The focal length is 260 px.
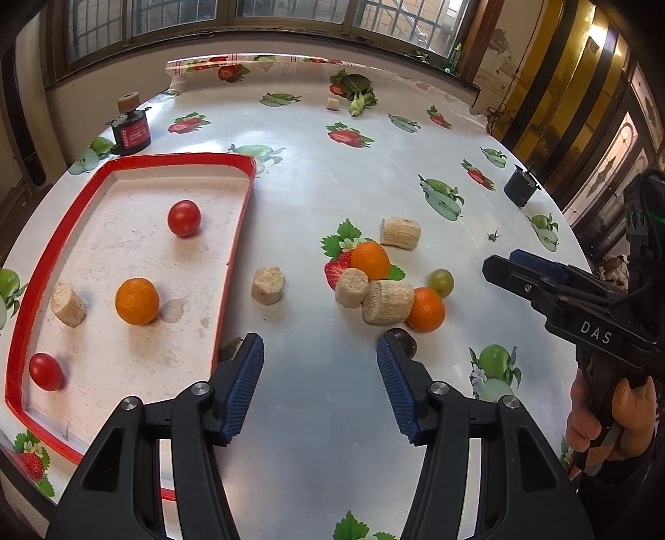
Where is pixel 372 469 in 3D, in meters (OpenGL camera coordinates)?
(0.036, -0.133, -0.133)

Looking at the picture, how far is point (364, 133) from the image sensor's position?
1.259ft

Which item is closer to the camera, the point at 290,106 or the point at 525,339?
the point at 525,339

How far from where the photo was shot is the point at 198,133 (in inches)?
12.38

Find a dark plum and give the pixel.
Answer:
(403,342)

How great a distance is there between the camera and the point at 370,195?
0.285 metres

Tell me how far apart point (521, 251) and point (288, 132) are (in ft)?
1.117

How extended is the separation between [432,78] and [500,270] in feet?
4.534

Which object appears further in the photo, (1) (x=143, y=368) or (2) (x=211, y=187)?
(2) (x=211, y=187)

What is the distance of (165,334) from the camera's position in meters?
0.159

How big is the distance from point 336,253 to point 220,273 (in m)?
0.102

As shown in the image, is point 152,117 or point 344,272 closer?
point 344,272

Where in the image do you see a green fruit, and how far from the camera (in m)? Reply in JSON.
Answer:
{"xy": [442, 281], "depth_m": 0.207}

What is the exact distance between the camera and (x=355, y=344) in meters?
0.184

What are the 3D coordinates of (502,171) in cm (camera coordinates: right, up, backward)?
(42.7, 23.6, -45.2)

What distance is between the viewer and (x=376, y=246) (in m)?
0.203

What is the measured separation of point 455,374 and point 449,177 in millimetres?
314

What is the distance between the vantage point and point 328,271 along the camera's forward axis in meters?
0.216

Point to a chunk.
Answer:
[69,303]

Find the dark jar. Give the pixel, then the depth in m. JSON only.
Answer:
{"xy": [131, 131], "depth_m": 0.247}

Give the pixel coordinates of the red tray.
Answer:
[233, 266]

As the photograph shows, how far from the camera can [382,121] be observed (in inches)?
17.21
